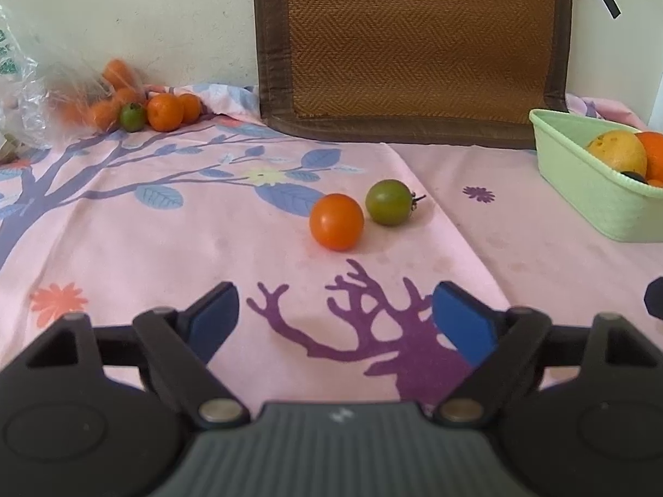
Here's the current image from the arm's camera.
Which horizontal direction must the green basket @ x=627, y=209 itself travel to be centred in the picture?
left
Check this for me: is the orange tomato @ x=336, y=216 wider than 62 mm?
No
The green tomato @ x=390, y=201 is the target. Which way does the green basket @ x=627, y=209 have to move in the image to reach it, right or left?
left
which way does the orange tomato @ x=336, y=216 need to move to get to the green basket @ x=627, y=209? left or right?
right
